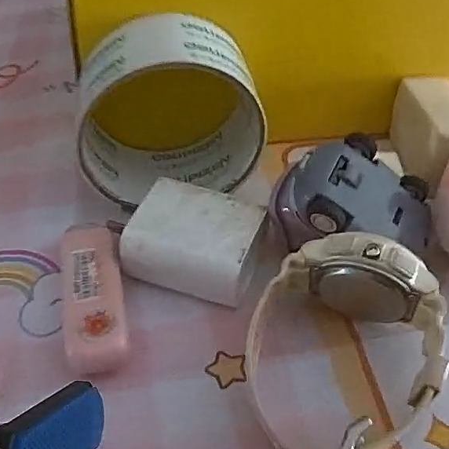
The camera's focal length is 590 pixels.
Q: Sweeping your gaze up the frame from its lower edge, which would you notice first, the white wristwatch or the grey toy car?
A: the white wristwatch
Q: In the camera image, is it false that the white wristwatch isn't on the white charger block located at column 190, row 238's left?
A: no
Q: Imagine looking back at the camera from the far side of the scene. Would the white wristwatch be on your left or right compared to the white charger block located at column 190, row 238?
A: left
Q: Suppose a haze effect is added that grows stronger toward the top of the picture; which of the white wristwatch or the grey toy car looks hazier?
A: the grey toy car
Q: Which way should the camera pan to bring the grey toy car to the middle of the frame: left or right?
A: right
